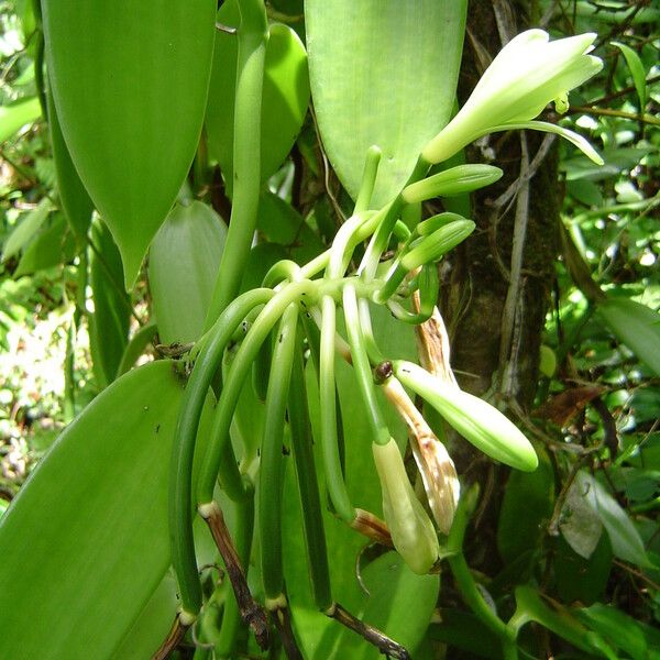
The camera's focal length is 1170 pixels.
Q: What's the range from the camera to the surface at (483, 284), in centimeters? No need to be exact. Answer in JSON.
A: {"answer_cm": 51}
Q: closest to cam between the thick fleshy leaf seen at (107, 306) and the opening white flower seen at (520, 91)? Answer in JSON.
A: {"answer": "opening white flower"}
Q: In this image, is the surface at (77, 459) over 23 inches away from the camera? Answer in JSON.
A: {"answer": false}
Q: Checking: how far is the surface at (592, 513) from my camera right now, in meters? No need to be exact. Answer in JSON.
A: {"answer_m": 0.49}
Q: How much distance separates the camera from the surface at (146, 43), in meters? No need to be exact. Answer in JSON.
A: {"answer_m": 0.35}
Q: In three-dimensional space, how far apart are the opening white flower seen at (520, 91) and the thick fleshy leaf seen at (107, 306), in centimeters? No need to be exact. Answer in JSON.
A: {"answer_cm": 35}
